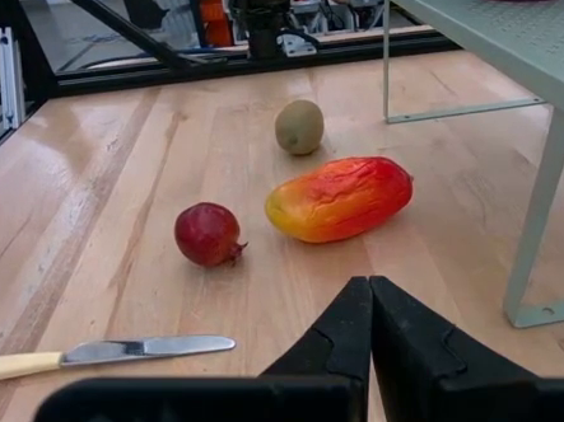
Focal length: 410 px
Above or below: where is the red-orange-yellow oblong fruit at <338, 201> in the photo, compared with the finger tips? The red-orange-yellow oblong fruit at <338, 201> appears above the finger tips in the photo.
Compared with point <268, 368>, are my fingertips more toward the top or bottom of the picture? The fingertips are closer to the top edge than point <268, 368>.
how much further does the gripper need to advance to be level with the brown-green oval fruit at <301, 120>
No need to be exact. Something like 35 centimetres.
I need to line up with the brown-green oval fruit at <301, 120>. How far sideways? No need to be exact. It's 4 centimetres left.
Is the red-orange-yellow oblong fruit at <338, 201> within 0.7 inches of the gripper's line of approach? no
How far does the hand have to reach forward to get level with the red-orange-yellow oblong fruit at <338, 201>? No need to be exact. Roughly 20 centimetres.
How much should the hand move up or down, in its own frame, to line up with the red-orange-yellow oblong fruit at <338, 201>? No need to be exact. Go 4 centimetres down.
